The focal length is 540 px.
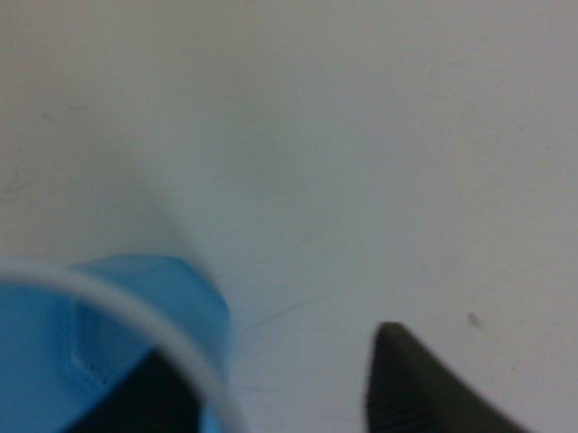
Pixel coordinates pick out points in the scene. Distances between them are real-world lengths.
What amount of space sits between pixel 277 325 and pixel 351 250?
31mm

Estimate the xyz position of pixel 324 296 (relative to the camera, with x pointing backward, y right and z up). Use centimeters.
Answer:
(-15.9, 1.0, -2.3)

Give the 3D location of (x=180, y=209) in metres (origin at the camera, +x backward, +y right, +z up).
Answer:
(-0.158, -0.032, 0.002)

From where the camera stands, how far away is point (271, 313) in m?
0.160

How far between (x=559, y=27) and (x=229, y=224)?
0.103 metres

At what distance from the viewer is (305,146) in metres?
0.155

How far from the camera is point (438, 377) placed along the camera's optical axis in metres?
0.094

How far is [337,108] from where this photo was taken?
15.4 cm

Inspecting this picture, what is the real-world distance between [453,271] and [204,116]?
0.083 meters

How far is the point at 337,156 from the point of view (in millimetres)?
155

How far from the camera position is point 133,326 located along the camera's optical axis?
0.155 meters

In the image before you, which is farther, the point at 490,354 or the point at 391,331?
the point at 490,354

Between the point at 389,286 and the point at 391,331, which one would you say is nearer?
the point at 391,331

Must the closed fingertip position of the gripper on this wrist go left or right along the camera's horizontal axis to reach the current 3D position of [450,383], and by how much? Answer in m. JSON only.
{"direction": "right", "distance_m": 0.028}

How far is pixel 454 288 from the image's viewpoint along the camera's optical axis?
0.157 meters

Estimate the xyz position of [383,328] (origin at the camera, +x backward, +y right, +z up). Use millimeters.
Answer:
(-114, 19, -23)

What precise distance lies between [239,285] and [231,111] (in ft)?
0.167

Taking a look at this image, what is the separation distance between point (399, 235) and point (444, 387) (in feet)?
0.231

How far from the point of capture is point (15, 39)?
15.6 centimetres

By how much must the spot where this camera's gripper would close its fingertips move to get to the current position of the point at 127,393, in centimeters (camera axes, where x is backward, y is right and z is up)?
(3.5, -2.4, 0.5)

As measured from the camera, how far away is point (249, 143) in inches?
6.14

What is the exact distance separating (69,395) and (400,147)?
11.5 centimetres

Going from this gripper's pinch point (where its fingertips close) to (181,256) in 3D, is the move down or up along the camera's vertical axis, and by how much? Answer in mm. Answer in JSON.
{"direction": "up", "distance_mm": 21}

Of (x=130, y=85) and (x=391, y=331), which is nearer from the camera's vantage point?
(x=391, y=331)

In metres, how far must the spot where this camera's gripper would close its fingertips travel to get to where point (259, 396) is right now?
0.049
